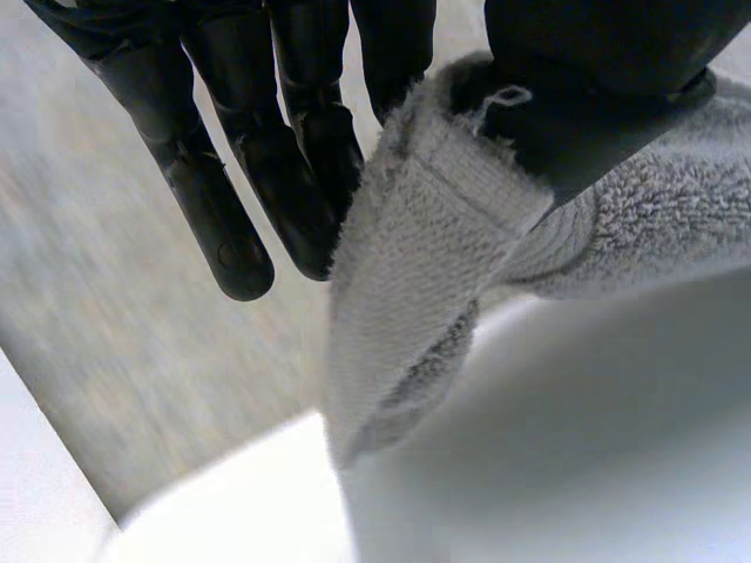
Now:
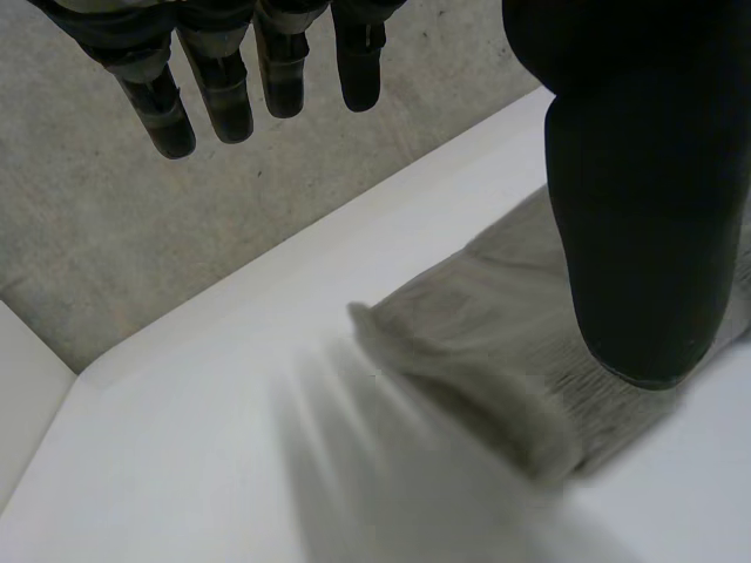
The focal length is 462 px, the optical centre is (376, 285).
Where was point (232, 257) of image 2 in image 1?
[307, 394]
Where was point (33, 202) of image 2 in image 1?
[109, 324]
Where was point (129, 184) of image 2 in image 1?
[209, 310]
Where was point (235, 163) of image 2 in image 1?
[322, 293]
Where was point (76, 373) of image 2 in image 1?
[117, 519]
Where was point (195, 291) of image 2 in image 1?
[261, 430]
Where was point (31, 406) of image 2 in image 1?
out of view
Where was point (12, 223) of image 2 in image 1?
[83, 346]
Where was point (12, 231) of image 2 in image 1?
[82, 354]
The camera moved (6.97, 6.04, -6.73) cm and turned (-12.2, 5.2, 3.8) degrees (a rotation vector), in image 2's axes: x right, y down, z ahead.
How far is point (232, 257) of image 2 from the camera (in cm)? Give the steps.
Match in image 1: (307, 394)
Lens distortion: small
Corrected for the turn = (307, 394) rotated by (12.2, -5.2, -3.8) degrees = (270, 300)
Shift in y = 300 - 257 = 43 px
Pixels from centre = 300 - 285 = 15 px
Depth = (focal length * move down - pixels from centre * move ahead) / shift = (462 * 6.04 - 15 * (-6.73)) / 43 = (2790.48 - (-100.95)) / 43 = 2891.43 / 43 = 67.2 cm
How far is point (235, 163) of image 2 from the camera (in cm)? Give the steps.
Match in image 1: (322, 293)
Lens distortion: small
Corrected for the turn = (322, 293) rotated by (12.2, -5.2, -3.8) degrees = (275, 198)
Shift in x = 275 - 235 = 40 px
Pixels from centre = 275 - 376 = -101 px
Depth = (focal length * move right - pixels from centre * move ahead) / shift = (462 * 6.97 - (-101) * (-6.73)) / 40 = (3220.14 - 679.73) / 40 = 2540.41 / 40 = 63.5 cm
